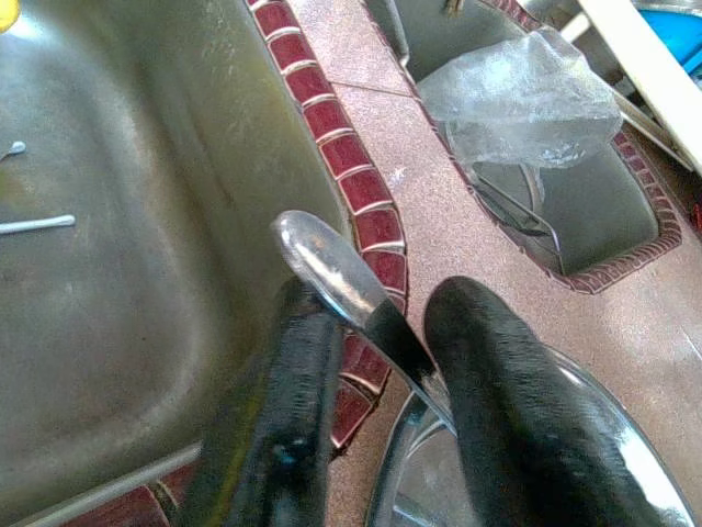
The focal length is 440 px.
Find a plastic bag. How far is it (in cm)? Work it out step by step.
Position in the image: (524, 101)
Opposite edges: (492, 46), (552, 167)
Size in pixels = sqrt((552 - 492)^2 + (167 - 46)^2) = 135 px
Physical size ≈ 15.9 cm
Distance = focal length * physical size / size in pixels = 440 * 15.9 / 135 = 51.8 cm
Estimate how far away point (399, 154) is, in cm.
21.0
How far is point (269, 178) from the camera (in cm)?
21.2
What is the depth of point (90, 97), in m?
0.29
